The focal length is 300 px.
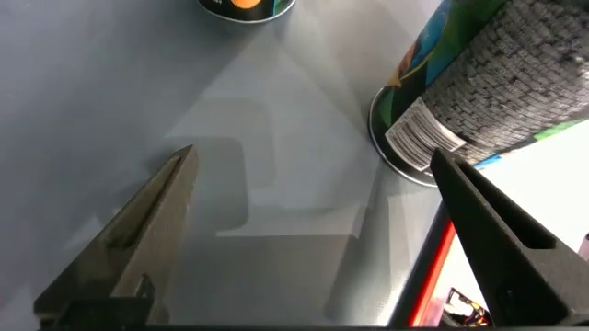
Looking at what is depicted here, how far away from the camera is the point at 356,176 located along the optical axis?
14.7cm

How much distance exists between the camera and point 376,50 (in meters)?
0.174

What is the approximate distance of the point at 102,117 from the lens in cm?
14.5

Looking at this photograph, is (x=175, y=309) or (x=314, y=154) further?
(x=314, y=154)

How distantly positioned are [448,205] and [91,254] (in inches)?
4.52

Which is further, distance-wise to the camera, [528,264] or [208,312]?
[208,312]

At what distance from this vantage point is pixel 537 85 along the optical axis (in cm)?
8.0

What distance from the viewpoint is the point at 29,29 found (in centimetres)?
15.7

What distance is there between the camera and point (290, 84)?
0.528 feet

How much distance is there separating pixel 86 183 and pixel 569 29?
173 mm

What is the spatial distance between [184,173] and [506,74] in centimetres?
10.7

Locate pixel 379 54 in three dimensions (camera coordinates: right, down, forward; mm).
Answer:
(49, -67, 173)

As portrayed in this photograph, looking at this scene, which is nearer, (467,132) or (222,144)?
(467,132)

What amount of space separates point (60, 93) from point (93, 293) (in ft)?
0.413

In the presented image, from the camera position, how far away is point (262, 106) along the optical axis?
0.155 m

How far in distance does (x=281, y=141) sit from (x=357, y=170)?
1.59 inches

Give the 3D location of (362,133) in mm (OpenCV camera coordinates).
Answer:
(35, -19, 155)

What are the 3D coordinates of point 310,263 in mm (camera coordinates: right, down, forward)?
(7, 40, 132)

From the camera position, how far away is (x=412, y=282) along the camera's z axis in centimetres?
13.8

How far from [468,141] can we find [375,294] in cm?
7.4

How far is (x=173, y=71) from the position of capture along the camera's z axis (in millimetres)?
157

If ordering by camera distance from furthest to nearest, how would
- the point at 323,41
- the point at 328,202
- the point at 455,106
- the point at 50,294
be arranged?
the point at 323,41
the point at 328,202
the point at 455,106
the point at 50,294

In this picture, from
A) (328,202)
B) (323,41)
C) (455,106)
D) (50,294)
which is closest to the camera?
(50,294)
